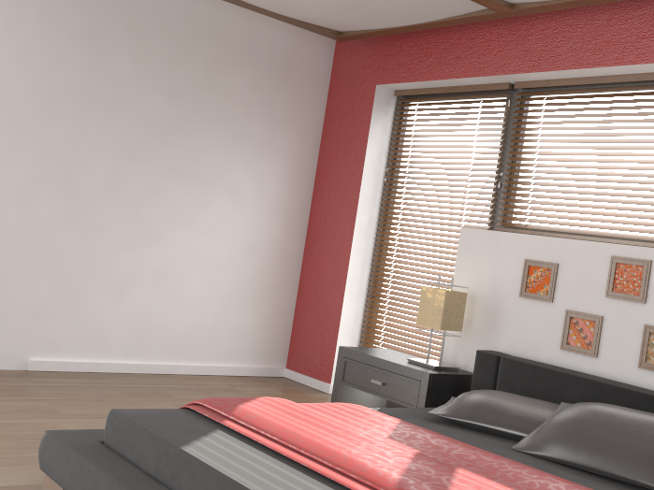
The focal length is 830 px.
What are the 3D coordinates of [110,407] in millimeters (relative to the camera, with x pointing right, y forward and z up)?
(-1101, 4198, -827)

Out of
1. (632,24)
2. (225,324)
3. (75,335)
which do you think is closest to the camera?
(632,24)

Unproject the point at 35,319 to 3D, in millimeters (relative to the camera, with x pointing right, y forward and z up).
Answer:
(-1696, 4750, -433)

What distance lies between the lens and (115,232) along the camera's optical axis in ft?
16.5

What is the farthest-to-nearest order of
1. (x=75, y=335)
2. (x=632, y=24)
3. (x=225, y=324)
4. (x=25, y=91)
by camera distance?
(x=225, y=324) → (x=75, y=335) → (x=25, y=91) → (x=632, y=24)

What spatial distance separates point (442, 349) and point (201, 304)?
1.75 meters

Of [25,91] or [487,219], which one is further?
[487,219]

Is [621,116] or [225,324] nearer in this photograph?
[621,116]

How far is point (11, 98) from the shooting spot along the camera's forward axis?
4.53 meters

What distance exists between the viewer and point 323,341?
571 cm

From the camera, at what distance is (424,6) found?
14.8ft

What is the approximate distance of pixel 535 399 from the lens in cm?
365

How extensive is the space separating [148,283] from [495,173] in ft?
7.38

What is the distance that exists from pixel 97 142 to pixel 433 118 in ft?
7.13

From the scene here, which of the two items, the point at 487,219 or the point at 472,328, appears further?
the point at 487,219

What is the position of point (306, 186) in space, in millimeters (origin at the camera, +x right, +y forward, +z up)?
(-149, 5936, 419)

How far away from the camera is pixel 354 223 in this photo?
5.61m

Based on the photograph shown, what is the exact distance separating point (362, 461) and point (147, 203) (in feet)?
9.96

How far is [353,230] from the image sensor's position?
561 cm

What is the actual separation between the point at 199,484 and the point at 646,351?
7.68ft

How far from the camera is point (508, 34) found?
15.7ft

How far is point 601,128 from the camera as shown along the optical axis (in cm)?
448

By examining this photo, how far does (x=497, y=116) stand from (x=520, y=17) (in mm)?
624
